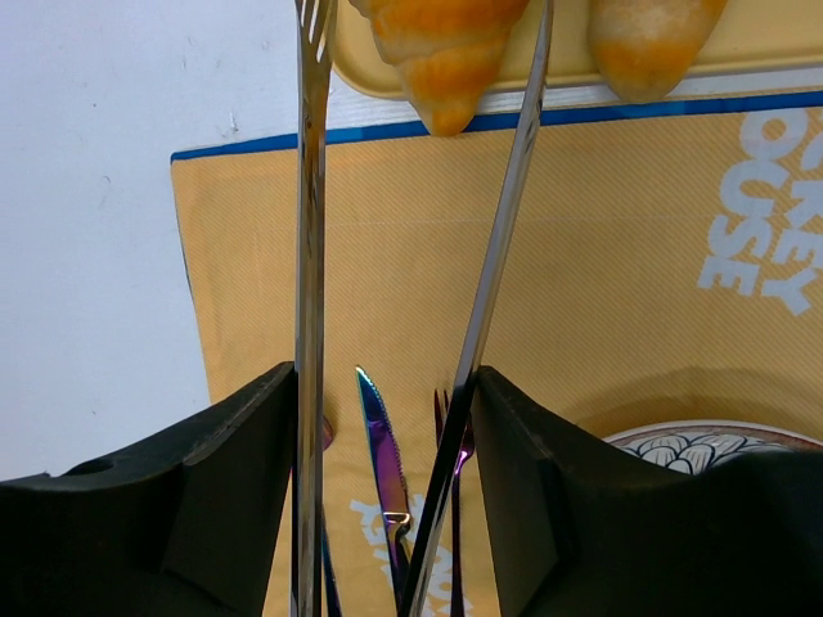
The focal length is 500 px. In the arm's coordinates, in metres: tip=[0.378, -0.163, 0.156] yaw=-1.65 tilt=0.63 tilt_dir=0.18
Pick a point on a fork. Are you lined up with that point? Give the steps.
Fork: at (455, 534)
Spot straight below the gripper: (442, 281)
Error right in the image ≈ 0.012 m
Error up in the image ≈ -0.168 m
Image right, in the arm's axes = (cos(yaw), sin(yaw)) = (cos(-1.65), sin(-1.65)) = (-0.079, -0.997)
Image up, in the arm's axes = (-sin(yaw), cos(yaw)) = (0.997, -0.079)
Move = error right * image right + error up * image up = 0.012 * (-0.079, -0.997) + (-0.168) * (0.997, -0.079) = (-0.168, 0.001) m
Goal = tip + move = (0.378, -0.163) + (-0.168, 0.001) = (0.210, -0.162) m
Distance to move = sqrt((-0.168)^2 + 0.001^2) = 0.168 m
Lined up (within 0.02 m)? 0.168 >= 0.02, so no
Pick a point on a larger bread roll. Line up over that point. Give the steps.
Larger bread roll: at (444, 45)
Spot straight below the gripper: (442, 281)
Error right in the image ≈ 0.006 m
Error up in the image ≈ 0.106 m
Image right, in the arm's axes = (cos(yaw), sin(yaw)) = (cos(-1.65), sin(-1.65)) = (-0.079, -0.997)
Image up, in the arm's axes = (-sin(yaw), cos(yaw)) = (0.997, -0.079)
Move = error right * image right + error up * image up = 0.006 * (-0.079, -0.997) + 0.106 * (0.997, -0.079) = (0.105, -0.014) m
Goal = tip + move = (0.378, -0.163) + (0.105, -0.014) = (0.483, -0.177) m
Distance to move = sqrt(0.105^2 + (-0.014)^2) = 0.106 m
Lined up before moving (within 0.02 m)? 0.106 >= 0.02, so no
